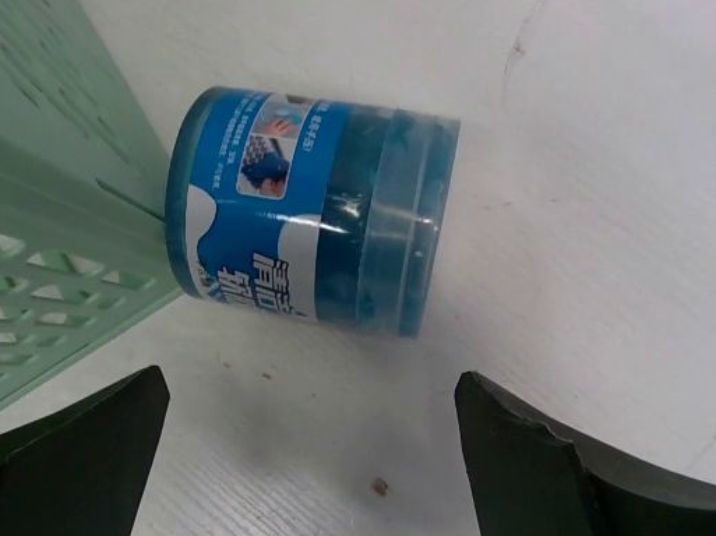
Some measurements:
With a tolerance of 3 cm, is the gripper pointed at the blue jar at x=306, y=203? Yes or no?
no
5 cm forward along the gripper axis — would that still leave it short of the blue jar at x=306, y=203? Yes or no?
no
